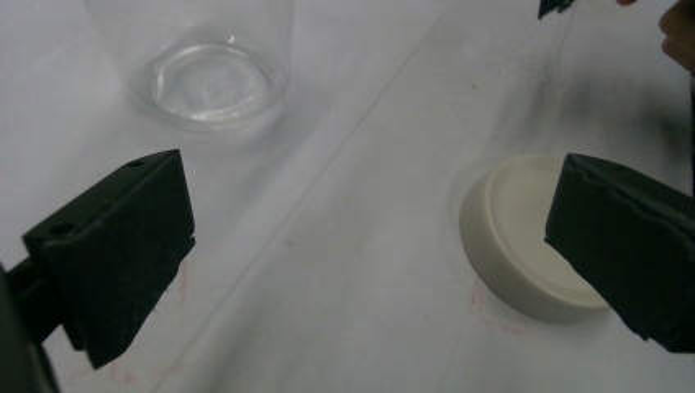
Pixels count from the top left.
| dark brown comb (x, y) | not in frame |
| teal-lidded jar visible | NO |
